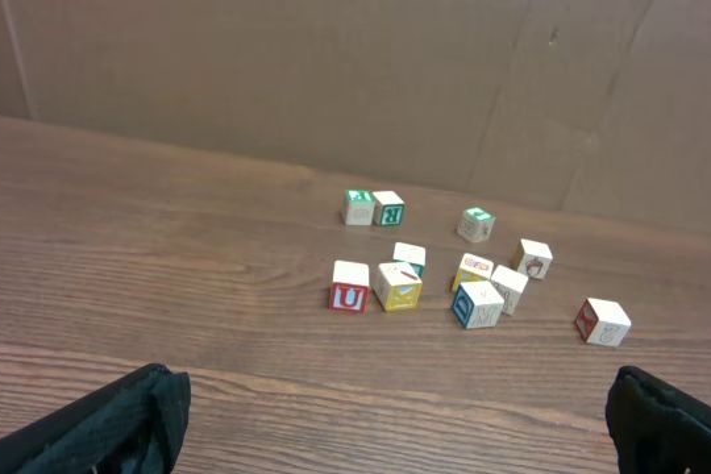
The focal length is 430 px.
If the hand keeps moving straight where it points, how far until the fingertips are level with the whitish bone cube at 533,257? ~32.2 centimeters.
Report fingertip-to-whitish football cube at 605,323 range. ~34.0 centimeters.
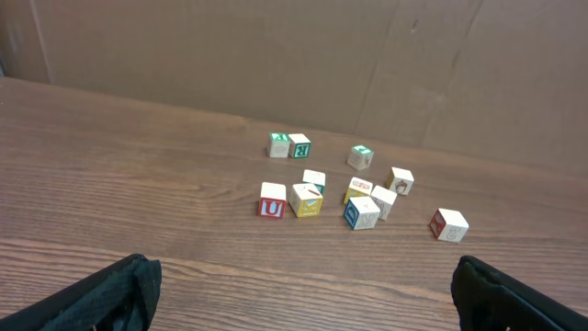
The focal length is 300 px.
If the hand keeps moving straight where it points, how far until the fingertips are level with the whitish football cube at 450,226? ~23.0 centimeters.
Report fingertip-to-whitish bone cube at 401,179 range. ~38.6 centimeters.
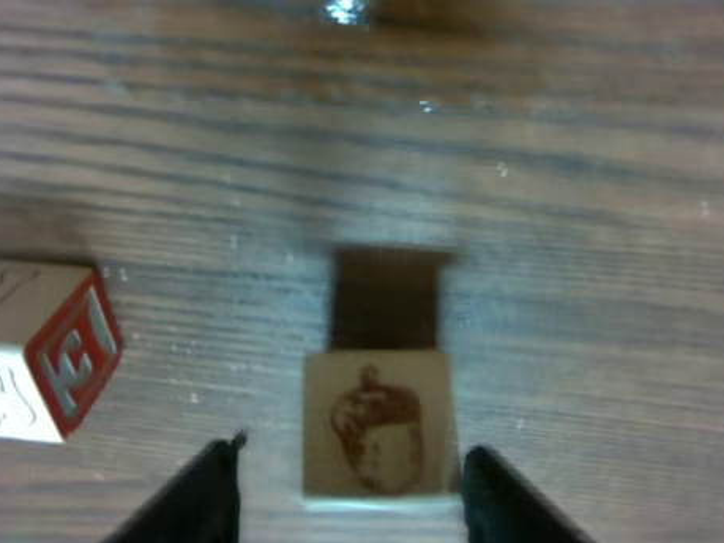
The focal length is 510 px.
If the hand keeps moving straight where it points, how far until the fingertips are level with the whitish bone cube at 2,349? ~1.3 centimeters.
